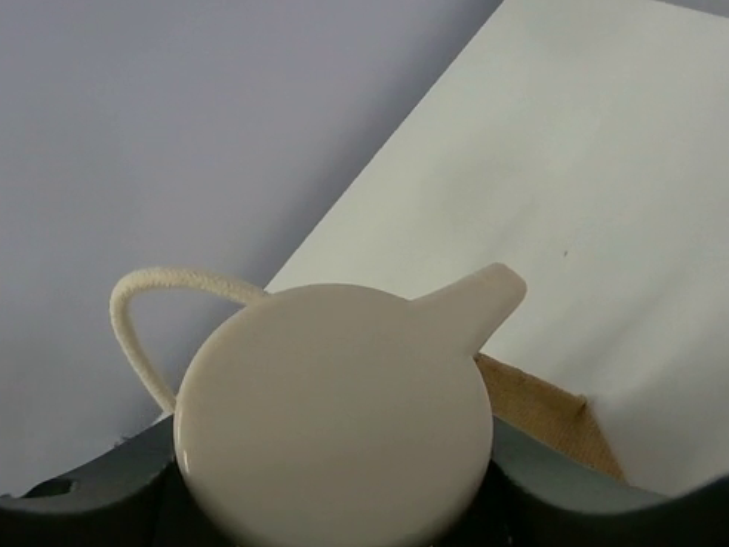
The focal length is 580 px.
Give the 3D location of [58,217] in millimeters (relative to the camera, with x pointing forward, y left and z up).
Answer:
(559, 302, 55)

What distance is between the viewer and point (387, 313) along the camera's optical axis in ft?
0.309

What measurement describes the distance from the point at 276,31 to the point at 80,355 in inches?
16.34

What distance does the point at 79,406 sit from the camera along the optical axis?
0.688 metres

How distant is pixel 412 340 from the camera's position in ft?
0.301

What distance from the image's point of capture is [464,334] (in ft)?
0.324

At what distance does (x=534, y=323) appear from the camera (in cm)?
40.7

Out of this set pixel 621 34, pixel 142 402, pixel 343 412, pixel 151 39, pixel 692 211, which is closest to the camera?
pixel 343 412

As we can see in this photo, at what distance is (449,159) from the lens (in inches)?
21.34

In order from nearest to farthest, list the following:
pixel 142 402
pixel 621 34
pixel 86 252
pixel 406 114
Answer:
pixel 621 34
pixel 86 252
pixel 406 114
pixel 142 402

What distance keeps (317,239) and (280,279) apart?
0.062 meters

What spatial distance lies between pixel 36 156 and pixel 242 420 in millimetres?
539

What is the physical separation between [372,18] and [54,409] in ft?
1.879

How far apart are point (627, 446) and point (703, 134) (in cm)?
20.9

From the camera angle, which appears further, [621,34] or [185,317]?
[185,317]

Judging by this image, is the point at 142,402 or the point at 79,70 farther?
the point at 142,402

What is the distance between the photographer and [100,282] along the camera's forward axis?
0.612 metres

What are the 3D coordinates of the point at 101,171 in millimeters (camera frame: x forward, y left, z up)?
(553, 254, 99)

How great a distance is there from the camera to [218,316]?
2.280ft

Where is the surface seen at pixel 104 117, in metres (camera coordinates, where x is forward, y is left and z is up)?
(0.529, 0.240, 0.143)

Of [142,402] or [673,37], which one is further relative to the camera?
[142,402]

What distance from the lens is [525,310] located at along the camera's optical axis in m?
0.417

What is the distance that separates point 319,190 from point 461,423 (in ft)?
1.934
